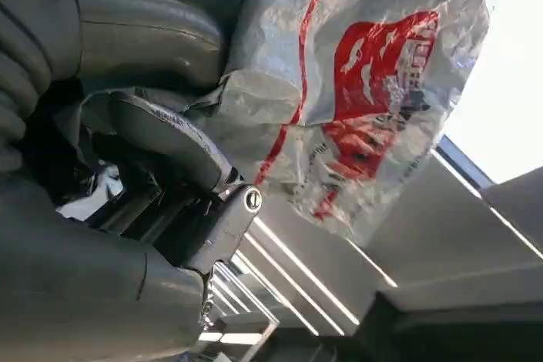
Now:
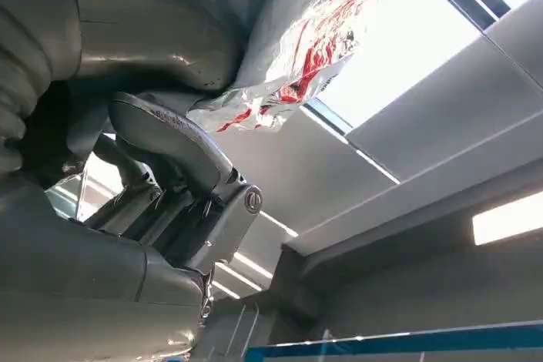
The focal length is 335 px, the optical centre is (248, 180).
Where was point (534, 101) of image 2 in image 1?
out of view
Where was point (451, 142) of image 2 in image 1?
out of view
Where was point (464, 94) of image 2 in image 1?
out of view
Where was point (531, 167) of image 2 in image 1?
out of view
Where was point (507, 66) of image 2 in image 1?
out of view
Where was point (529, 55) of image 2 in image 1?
out of view
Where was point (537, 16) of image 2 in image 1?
out of view
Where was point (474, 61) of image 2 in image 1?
out of view
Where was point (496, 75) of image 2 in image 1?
out of view
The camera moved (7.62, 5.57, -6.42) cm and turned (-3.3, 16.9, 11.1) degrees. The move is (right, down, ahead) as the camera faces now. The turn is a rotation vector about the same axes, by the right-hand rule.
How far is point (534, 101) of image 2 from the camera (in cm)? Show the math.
Same point in image 1: out of view, so can't triangulate
Depth ≈ 222.2 cm
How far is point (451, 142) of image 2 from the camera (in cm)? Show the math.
Same point in image 1: out of view, so can't triangulate
Depth ≈ 268.2 cm
